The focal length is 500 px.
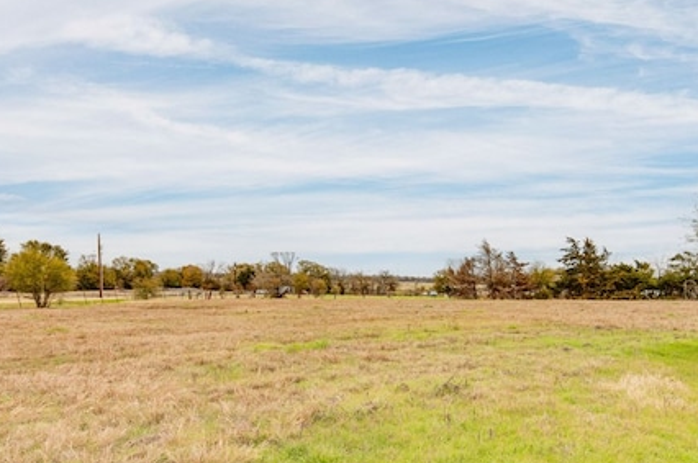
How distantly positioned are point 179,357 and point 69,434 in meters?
7.89

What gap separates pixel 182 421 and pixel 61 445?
163 cm

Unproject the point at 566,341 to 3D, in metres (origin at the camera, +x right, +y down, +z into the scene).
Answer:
(8.41, 4.27, 18.69)

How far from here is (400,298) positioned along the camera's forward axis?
7163 centimetres

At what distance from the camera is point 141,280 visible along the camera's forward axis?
70038 millimetres

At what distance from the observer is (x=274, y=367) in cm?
1355

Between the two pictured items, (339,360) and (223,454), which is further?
(339,360)

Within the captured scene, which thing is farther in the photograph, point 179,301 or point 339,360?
point 179,301

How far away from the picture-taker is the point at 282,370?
13086mm

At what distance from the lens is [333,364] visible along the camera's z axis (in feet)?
46.4

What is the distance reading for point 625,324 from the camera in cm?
2574

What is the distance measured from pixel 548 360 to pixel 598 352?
288cm

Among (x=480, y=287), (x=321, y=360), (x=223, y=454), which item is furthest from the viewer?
(x=480, y=287)

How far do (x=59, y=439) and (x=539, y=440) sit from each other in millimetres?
6895

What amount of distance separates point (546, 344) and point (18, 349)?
1853 cm

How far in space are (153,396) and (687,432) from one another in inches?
374

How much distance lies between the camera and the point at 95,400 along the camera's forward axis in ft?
32.7

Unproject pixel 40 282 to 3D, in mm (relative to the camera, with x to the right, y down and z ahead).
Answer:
(-28740, 4940, 49286)

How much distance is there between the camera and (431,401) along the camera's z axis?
9.29 meters

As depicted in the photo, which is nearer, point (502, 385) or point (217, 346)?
point (502, 385)

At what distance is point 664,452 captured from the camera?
20.8 feet

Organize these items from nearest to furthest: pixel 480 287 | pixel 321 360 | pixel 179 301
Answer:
pixel 321 360
pixel 179 301
pixel 480 287

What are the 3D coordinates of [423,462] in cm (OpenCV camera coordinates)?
(98, 302, 635)
